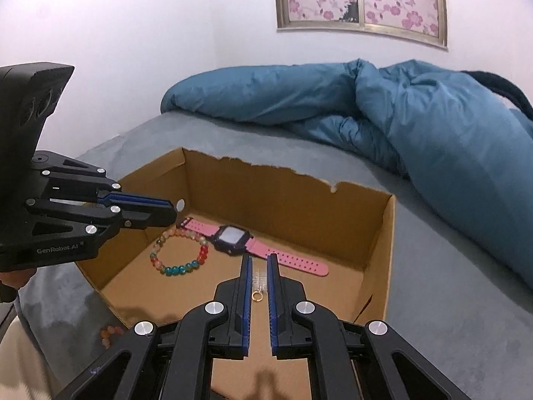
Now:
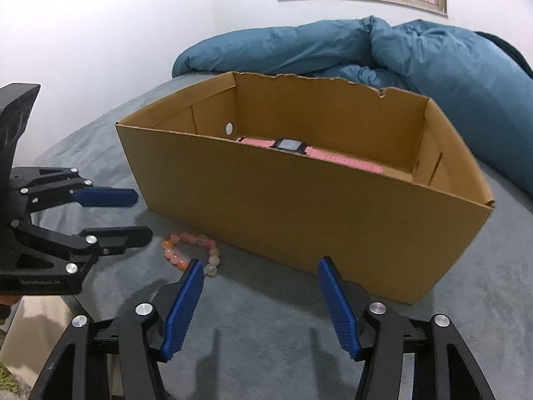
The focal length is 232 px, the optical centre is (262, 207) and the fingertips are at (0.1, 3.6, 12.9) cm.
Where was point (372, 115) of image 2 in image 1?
[323, 208]
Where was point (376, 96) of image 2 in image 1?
[327, 190]
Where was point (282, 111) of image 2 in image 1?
[230, 194]
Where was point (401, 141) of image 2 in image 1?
[355, 238]
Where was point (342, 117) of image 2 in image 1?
[289, 208]
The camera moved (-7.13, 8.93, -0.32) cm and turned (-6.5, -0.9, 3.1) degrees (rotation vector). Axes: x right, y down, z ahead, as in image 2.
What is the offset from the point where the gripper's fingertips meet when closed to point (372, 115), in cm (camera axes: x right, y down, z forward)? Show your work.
In image 1: (323, 208)
Lens distortion: too large to triangulate
Estimated depth: about 26.1 cm
Right of the camera: about 14.4 cm
Down from the camera: about -12.0 cm
From the fingertips = (right, down, depth) - fingertips = (14.4, -12.0, 26.1) - (0.1, 3.6, 12.9) = (14.3, -15.6, 13.2) cm
Is that point where the fingertips would close? no
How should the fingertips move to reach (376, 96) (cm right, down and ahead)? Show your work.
In image 1: (327, 190)
Lens distortion: too large to triangulate
Estimated depth: about 24.4 cm
Right of the camera: about 14.4 cm
Down from the camera: about -14.0 cm
From the fingertips = (right, down, depth) - fingertips = (14.4, -14.0, 24.4) - (0.1, 3.6, 12.9) = (14.3, -17.6, 11.5) cm
Is that point where the fingertips would close? no
